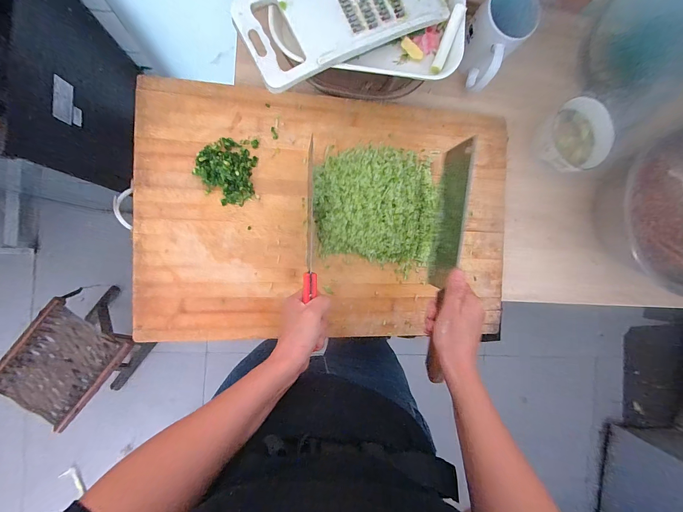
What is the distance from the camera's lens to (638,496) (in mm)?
1300

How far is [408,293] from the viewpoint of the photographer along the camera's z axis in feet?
1.551

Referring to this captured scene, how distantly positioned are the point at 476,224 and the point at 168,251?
47.1cm

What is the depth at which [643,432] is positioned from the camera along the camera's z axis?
1.432m

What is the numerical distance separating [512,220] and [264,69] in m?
0.475

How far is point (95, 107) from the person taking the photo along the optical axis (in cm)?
61.3

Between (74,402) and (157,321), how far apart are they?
722 millimetres

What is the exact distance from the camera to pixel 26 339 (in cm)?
80.1

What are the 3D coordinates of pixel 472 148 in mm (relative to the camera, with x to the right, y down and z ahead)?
(152, -125, 341)

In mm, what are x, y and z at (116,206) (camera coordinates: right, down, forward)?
(-310, -68, 405)

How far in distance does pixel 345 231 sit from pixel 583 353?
1.635 meters

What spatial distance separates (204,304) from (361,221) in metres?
0.257

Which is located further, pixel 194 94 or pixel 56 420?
pixel 56 420

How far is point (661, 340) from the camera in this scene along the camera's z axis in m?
1.384

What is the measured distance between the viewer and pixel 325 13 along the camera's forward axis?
34.6 cm

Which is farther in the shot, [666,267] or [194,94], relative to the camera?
[666,267]

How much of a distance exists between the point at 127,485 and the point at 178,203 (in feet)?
1.045

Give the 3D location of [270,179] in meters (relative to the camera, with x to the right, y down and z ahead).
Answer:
(-0.104, -0.112, 0.432)

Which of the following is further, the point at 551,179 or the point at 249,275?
the point at 551,179

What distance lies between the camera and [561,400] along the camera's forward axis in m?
1.483

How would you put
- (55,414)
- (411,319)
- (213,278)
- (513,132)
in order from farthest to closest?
(55,414) > (513,132) > (411,319) > (213,278)

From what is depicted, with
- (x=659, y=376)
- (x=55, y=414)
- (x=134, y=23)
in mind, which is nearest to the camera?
(x=134, y=23)

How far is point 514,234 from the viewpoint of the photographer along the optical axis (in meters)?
0.544
